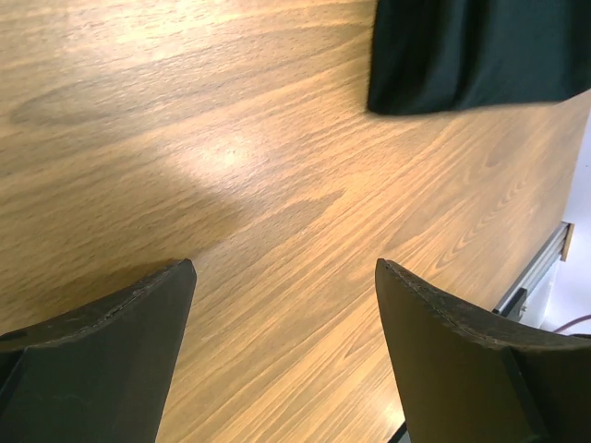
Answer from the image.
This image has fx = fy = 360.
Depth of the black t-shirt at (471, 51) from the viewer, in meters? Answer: about 0.200 m
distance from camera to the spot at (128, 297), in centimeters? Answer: about 10.1 cm
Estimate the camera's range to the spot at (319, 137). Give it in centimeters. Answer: about 18.4 cm
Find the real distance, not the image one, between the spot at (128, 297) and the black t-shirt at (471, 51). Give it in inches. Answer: about 8.3 in
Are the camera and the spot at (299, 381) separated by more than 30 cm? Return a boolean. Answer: false
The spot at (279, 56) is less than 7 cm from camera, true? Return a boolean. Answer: false
